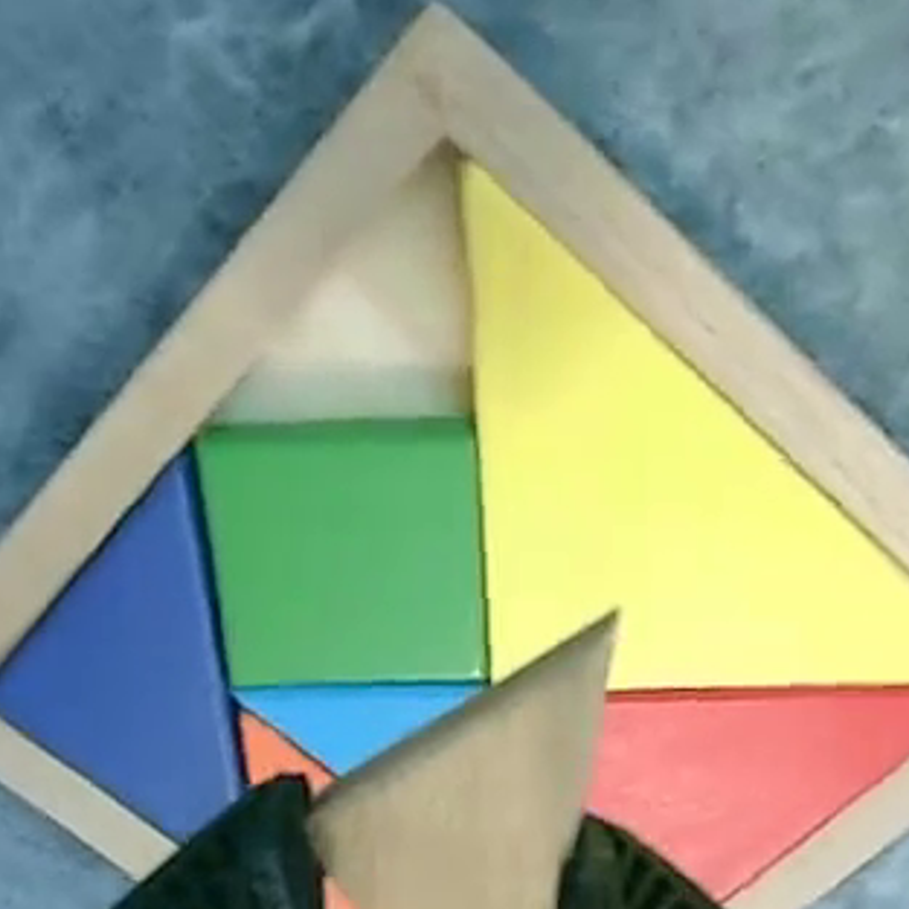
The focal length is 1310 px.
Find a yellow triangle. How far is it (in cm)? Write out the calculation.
Position in the image: (634, 498)
Edge pixels: (495, 671), (737, 416)
Size in the image = sqrt((737 - 495)^2 + (671 - 416)^2) = 352 px
Real size: about 4.6 cm
Depth = focal length * real size / size in the image = 1310 * 4.6 / 352 = 17.1 cm
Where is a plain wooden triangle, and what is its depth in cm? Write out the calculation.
Position in the image: (448, 837)
Edge pixels: (315, 811), (563, 858)
Size in the image = sqrt((563 - 315)^2 + (858 - 811)^2) = 252 px
Real size: about 2.4 cm
Depth = focal length * real size / size in the image = 1310 * 2.4 / 252 = 12.5 cm
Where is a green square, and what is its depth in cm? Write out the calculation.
Position in the image: (338, 518)
Edge pixels: (212, 559), (479, 546)
Size in the image = sqrt((479 - 212)^2 + (559 - 546)^2) = 267 px
Real size: about 3.5 cm
Depth = focal length * real size / size in the image = 1310 * 3.5 / 267 = 17.2 cm
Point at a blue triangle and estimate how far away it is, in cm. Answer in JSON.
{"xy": [111, 683], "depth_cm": 18.0}
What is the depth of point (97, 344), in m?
0.169
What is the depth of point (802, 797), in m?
0.183
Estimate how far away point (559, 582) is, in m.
0.170
